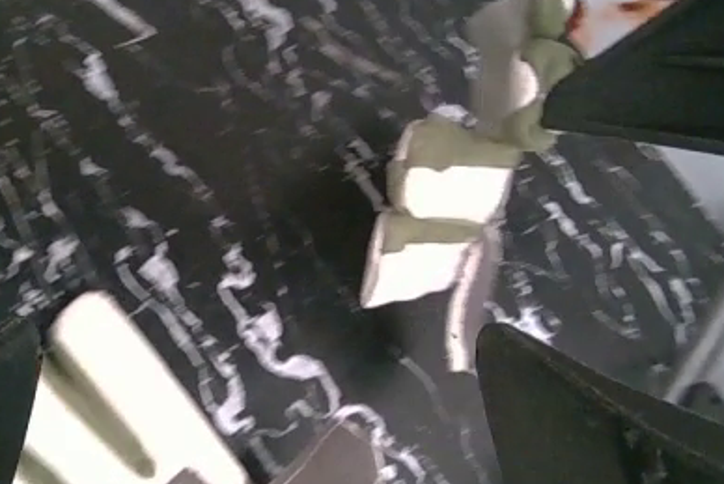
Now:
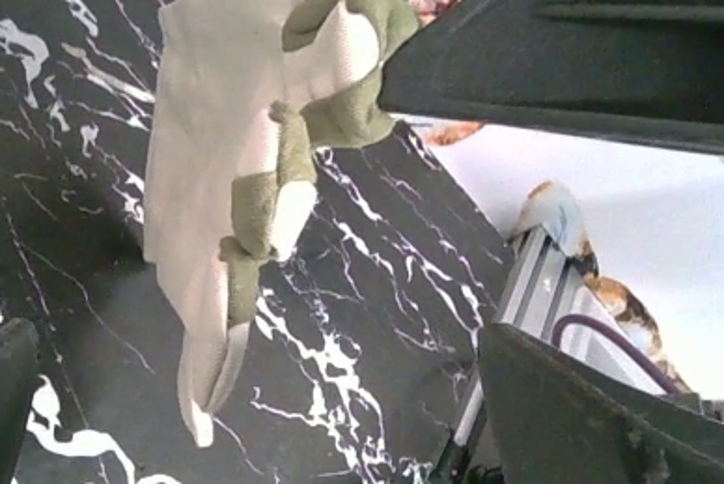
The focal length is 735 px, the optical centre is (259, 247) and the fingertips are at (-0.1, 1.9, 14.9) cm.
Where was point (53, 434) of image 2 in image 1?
[273, 353]
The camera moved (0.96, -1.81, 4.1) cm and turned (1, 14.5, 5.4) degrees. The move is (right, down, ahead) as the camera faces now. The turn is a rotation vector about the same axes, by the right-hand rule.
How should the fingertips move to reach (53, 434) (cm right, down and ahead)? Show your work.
Same point in image 1: (273, 353)
Lens distortion: small
With the camera's turn undone = (273, 353) rotated by (-1, -14.5, -5.4) degrees = (95, 376)
Shift in y = 376 - 434 = -58 px
Pixels from centre = 376 - 247 = 129 px
Depth = (focal length * move down - pixels from centre * move ahead) / shift = (735 * (-1.81) - 129 * 4.1) / (-58) = (-1330.35 - 528.9) / (-58) = -1859.25 / (-58) = 32.1 cm
Right of the camera = (x - centre x) * depth / focal length = (53 - 259) * 32.1 / 735 = -9.0 cm
Down from the camera = (y - centre y) * depth / focal length = (434 - 247) * 32.1 / 735 = 8.2 cm
From the fingertips = (right, down, depth) - fingertips = (-9.0, 8.2, 32.1) - (-0.1, 1.9, 14.9) = (-8.9, 6.3, 17.2) cm
Is that point where the fingertips would close? no
